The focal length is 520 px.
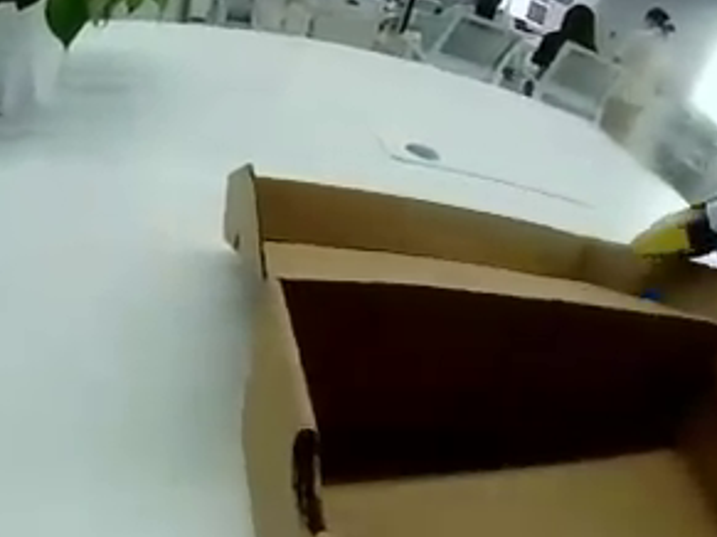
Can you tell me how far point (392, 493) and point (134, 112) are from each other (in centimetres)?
46.9

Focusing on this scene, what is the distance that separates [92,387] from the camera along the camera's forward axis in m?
0.218

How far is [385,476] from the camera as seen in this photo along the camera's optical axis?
7.78 inches

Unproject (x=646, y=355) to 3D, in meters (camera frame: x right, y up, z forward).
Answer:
(0.146, -0.039, 0.231)

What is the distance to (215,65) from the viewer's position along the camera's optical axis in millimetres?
698

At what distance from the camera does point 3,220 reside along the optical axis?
302 millimetres

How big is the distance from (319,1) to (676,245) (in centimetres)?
270.4

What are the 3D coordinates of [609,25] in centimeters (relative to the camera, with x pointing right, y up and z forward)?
(255.5, 259.9, 450.3)

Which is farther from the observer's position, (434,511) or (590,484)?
(590,484)

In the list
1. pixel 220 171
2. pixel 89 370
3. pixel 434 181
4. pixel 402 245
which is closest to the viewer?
pixel 89 370

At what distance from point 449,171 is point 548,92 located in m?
2.537

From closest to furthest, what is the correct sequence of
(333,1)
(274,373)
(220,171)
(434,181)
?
(274,373) → (220,171) → (434,181) → (333,1)

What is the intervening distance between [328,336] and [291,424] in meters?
0.056

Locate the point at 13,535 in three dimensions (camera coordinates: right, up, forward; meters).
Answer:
(-0.134, -0.098, 0.148)

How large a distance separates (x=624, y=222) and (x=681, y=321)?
1.509 ft

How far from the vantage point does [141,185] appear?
0.376 metres

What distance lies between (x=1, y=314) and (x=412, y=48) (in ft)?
8.820

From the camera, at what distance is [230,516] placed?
0.613ft

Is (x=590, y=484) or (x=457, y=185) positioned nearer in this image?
(x=590, y=484)

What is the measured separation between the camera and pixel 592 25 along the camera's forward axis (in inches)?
103.24

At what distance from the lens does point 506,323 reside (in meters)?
0.192

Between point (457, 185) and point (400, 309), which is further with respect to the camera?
point (457, 185)

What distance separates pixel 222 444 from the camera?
0.702 feet
